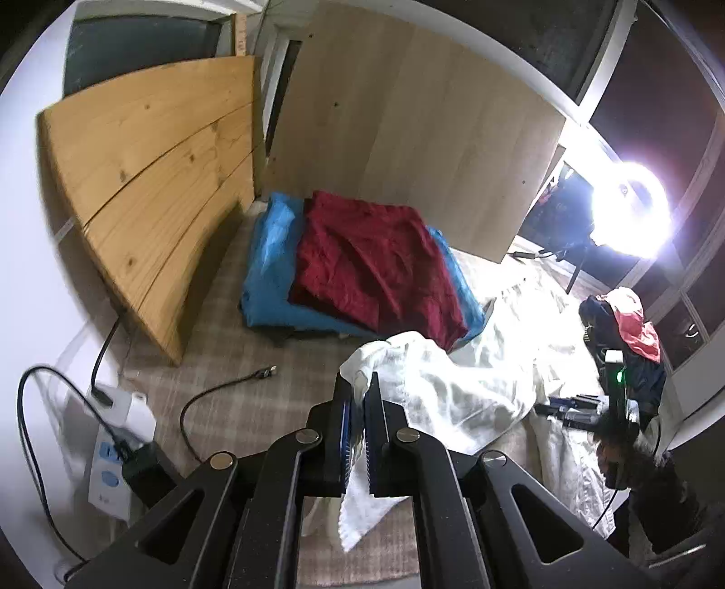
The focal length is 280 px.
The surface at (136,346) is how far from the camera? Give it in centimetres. About 22.3 cm.
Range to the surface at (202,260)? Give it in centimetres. About 27.9 cm.
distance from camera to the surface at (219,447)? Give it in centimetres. About 20.2 cm.
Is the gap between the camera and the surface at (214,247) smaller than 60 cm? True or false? True.
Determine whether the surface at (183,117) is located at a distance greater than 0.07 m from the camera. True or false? True.
